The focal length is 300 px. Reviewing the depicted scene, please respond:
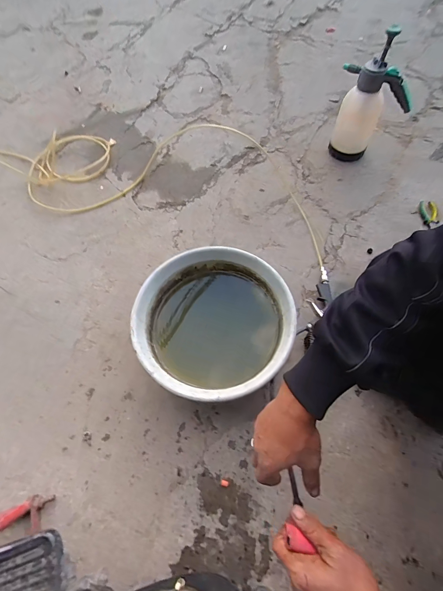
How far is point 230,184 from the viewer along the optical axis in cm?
104.4

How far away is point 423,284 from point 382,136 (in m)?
1.080

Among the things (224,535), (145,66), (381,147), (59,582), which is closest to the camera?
(59,582)

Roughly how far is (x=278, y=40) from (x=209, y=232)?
1153mm

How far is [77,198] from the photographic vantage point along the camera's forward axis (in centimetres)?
106.0

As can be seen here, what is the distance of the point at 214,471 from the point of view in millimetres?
665

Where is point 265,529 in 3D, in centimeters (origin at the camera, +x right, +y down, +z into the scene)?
(9.1, 48.4, 61.8)

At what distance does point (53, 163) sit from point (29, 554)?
1.178 metres

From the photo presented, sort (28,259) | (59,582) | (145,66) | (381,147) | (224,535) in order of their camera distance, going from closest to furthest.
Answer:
1. (59,582)
2. (224,535)
3. (28,259)
4. (381,147)
5. (145,66)

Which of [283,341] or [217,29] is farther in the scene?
[217,29]

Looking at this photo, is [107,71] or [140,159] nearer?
[140,159]

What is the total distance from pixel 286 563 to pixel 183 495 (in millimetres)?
376

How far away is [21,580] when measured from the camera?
0.305 metres

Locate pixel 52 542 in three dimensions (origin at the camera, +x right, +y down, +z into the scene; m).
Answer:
(-0.179, 0.261, 0.317)

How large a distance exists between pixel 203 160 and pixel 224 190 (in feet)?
0.536

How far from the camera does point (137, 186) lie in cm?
105.7

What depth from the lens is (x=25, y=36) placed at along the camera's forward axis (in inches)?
56.78

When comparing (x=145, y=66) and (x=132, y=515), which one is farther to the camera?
(x=145, y=66)

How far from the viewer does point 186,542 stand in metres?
0.613

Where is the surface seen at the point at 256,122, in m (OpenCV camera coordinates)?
(0.138, -0.685, 1.183)

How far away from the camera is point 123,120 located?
1185 mm

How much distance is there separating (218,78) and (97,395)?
135.2cm

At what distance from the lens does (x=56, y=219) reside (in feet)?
3.294
